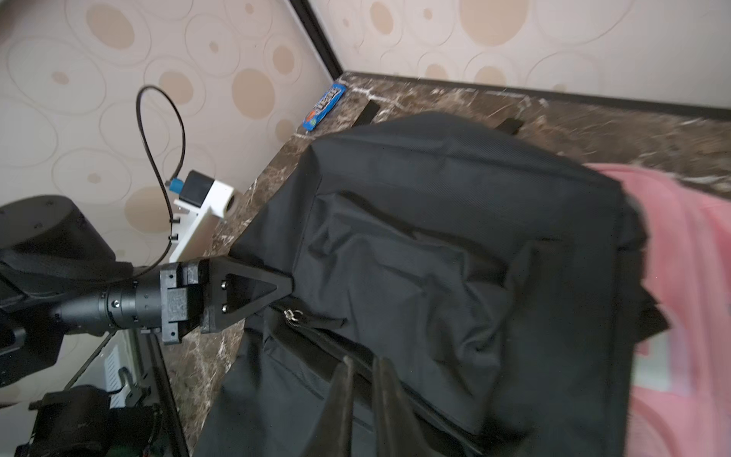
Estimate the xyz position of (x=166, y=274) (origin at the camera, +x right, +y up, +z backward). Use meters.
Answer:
(-0.171, -0.036, -0.219)

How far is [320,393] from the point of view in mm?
252

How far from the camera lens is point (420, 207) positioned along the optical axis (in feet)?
0.927

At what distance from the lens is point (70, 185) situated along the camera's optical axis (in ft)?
1.543

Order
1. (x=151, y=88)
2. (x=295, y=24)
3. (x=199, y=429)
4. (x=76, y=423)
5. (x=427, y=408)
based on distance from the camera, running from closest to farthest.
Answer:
1. (x=427, y=408)
2. (x=76, y=423)
3. (x=199, y=429)
4. (x=151, y=88)
5. (x=295, y=24)

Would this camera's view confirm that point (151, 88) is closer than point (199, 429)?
No

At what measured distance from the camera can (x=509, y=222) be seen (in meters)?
0.248

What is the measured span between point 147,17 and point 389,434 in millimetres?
694

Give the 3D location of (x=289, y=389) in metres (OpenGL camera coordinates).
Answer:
(-0.081, -0.159, -0.273)

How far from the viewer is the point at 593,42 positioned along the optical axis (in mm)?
343

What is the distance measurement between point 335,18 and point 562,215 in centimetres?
63.0

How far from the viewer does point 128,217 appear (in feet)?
1.797

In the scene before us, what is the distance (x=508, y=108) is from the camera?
16.10 inches

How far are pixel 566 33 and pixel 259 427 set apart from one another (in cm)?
59.5

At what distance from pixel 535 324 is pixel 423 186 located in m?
0.157

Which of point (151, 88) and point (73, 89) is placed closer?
point (73, 89)

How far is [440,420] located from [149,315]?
0.268m

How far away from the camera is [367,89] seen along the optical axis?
0.601 m

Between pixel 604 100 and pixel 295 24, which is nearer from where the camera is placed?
pixel 604 100

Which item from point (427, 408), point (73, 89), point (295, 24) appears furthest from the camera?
point (295, 24)

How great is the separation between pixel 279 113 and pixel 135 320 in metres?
0.584

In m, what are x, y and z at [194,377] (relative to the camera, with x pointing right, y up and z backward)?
(-0.292, -0.236, -0.437)

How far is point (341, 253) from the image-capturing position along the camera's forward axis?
296 millimetres
